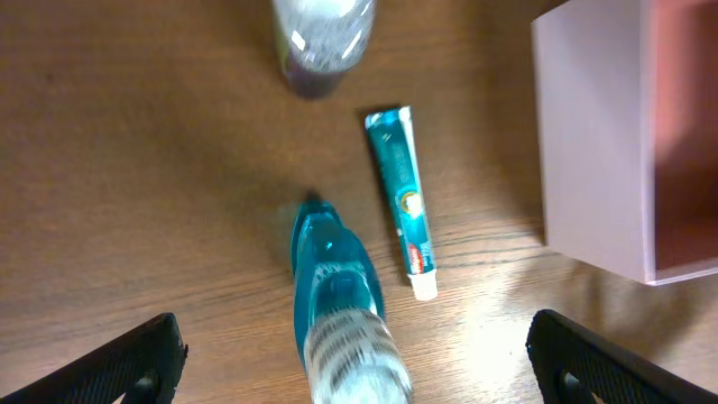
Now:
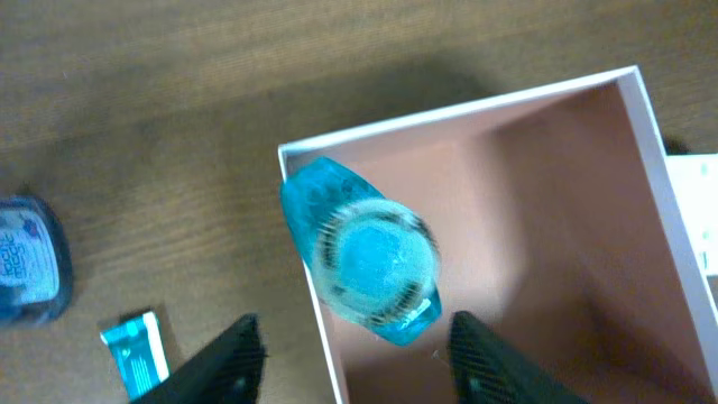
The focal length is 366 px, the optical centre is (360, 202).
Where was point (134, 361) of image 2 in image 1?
[394, 145]
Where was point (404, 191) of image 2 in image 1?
hidden
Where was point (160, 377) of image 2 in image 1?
[413, 164]
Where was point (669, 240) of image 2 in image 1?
out of view
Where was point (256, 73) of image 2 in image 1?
out of view
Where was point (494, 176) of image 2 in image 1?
[685, 49]
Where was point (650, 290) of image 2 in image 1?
out of view
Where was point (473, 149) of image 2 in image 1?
[678, 20]
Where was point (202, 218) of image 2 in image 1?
[453, 31]
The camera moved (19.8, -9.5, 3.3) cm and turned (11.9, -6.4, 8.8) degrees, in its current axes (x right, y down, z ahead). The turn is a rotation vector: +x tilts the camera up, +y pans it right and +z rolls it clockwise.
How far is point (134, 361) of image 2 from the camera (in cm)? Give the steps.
In image 1: (394, 145)
Lens distortion: small
Without the rotation = (394, 145) rotated by (-11.9, 6.4, -8.8) degrees = (432, 213)
Shift in x = 432 - 134 = 298 px
Pixels from centre = 432 - 360 = 72 px
Depth = (focal length × move right - pixels from centre × move ahead) / shift = (366 × 19.8 - 72 × 3.3) / 298 = (7246.8 - 237.6) / 298 = 7009.2 / 298 = 23.5 cm
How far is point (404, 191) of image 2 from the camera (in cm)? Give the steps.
In image 1: hidden, so can't triangulate
Depth by eye ≈ 26.8 cm
